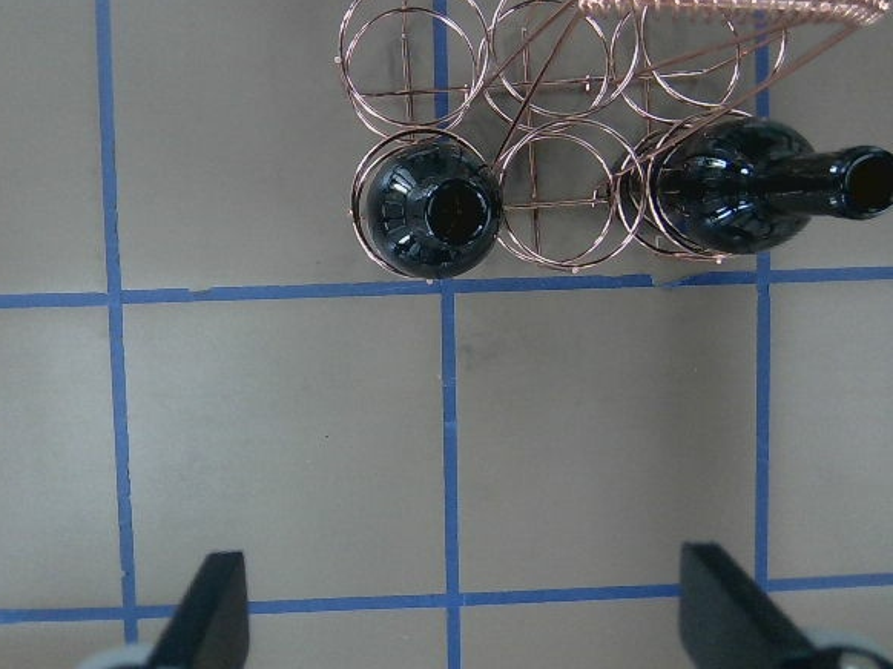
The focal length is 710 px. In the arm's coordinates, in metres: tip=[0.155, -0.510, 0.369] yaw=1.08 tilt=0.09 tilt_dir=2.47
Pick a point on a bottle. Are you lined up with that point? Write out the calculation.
Bottle: at (434, 194)
Going straight down, the gripper lands at: (415, 376)
Gap right in the picture ~ 0.003 m
Gap up in the picture ~ 0.098 m
Picture right, in the arm's axes = (cos(yaw), sin(yaw)) = (cos(1.08), sin(1.08)) = (0.471, 0.882)
Picture up, in the arm's axes = (-sin(yaw), cos(yaw)) = (-0.882, 0.471)
Move = gap right * picture right + gap up * picture up = 0.003 * (0.471, 0.882) + 0.098 * (-0.882, 0.471) = (-0.085, 0.049) m
Target = tip + move = (0.155, -0.510) + (-0.085, 0.049) = (0.070, -0.461) m
Length of the move = sqrt((-0.085)**2 + 0.049**2) = 0.098 m
Lined up (within 0.02 m)? 0.098 >= 0.02, so no
